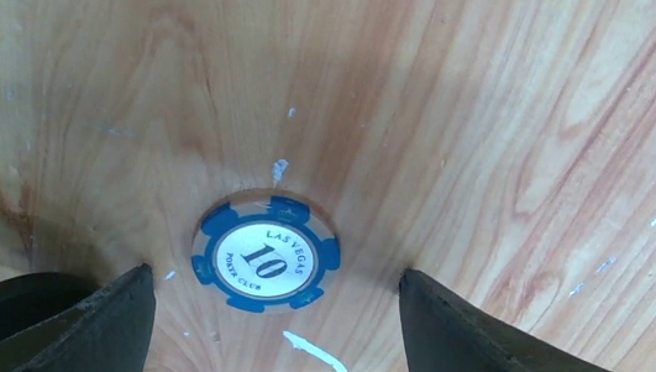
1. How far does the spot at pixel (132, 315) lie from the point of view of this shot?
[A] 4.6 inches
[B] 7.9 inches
A
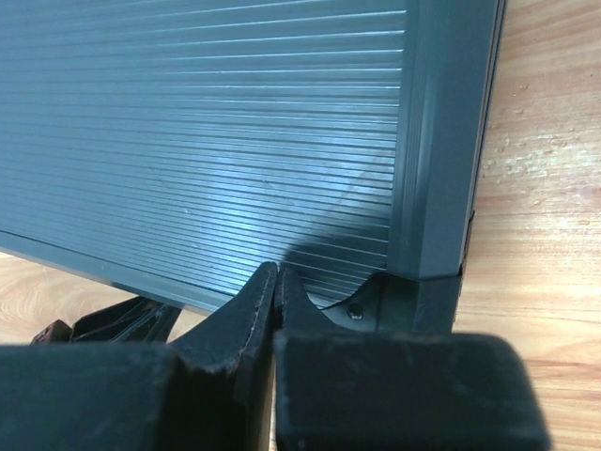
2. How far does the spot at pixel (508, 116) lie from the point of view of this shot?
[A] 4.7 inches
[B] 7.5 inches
B
